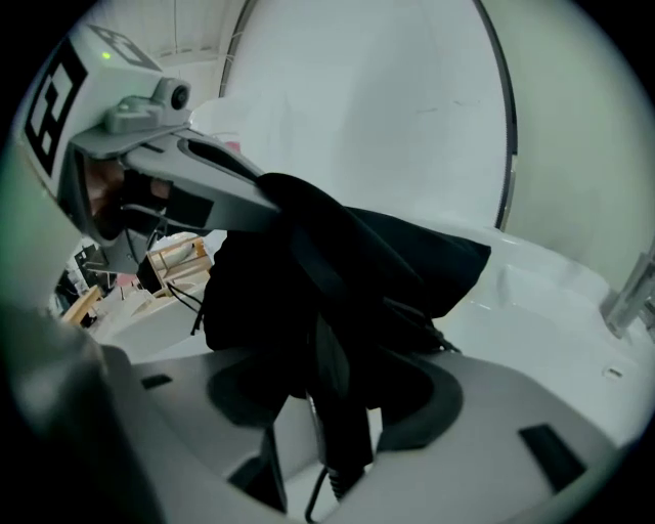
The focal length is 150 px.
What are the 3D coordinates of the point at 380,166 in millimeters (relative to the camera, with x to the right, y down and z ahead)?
(105, -198, 290)

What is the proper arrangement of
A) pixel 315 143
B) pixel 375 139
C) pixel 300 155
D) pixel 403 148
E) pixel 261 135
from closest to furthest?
pixel 403 148 → pixel 375 139 → pixel 315 143 → pixel 300 155 → pixel 261 135

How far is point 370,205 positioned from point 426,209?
131 millimetres

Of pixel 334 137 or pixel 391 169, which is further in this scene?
pixel 334 137

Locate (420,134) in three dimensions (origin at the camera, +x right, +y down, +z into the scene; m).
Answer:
(0.155, -0.217, 0.201)

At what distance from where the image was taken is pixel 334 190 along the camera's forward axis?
0.431 m

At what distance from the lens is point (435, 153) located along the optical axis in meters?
0.197

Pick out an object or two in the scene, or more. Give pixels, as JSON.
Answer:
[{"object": "bag", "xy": [339, 266]}]

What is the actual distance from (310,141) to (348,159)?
0.625 ft

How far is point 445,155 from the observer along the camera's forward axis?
186 millimetres

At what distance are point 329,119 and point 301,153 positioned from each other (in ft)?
0.591

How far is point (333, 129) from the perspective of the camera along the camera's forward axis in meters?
0.344

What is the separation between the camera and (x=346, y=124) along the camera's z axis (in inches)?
12.09

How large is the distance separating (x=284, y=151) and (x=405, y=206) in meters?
0.582

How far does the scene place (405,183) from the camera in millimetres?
262

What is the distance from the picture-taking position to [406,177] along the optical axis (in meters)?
0.255

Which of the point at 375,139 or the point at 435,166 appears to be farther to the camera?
the point at 375,139

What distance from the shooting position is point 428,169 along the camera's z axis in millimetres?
219
